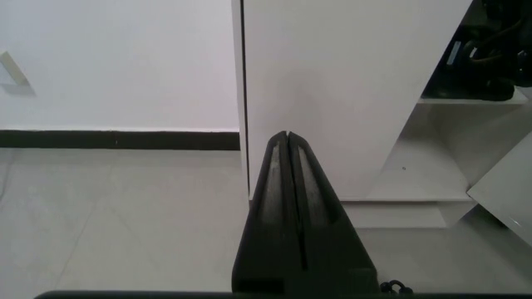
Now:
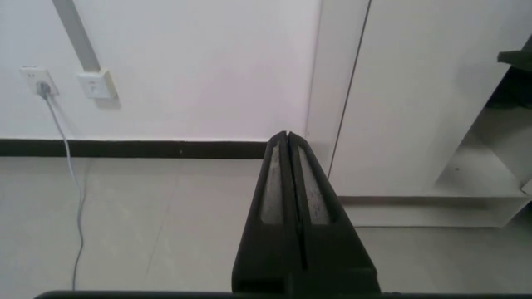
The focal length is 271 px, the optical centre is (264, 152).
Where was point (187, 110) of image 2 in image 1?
[109, 98]
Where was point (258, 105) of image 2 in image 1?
[187, 93]
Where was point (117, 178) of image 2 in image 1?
[42, 172]
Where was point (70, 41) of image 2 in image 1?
out of view
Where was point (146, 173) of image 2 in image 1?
[74, 165]
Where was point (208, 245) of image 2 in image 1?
[127, 247]
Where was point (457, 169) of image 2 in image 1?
[404, 169]
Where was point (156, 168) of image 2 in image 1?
[86, 160]
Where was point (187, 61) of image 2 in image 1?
[95, 43]
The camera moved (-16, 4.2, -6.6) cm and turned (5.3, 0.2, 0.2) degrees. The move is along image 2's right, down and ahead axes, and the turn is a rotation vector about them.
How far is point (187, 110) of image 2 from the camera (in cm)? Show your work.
Match in image 1: (109, 98)
Lens distortion: small
Without the rotation = (109, 98) rotated by (-5.3, -0.2, -0.2) degrees = (110, 124)
Shift in x = 110 − 187 = -77 px
Pixels from centre = 110 − 264 = -154 px
Depth = (focal length × move right − pixels from centre × move ahead) / shift = (271 × (-16) − (-154) × (-6.6)) / (-77) = (-4336 − 1016.4) / (-77) = -5352.4 / (-77) = 69.5 cm
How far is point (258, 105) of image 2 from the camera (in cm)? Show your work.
Match in image 1: (187, 93)
Lens distortion: small
Without the rotation = (187, 93) rotated by (-5.3, -0.2, -0.2) degrees = (187, 119)
Shift in x = 187 − 258 = -71 px
Pixels from centre = 187 − 264 = -77 px
Depth = (focal length × move right − pixels from centre × move ahead) / shift = (271 × (-16) − (-77) × (-6.6)) / (-71) = (-4336 − 508.2) / (-71) = -4844.2 / (-71) = 68.2 cm
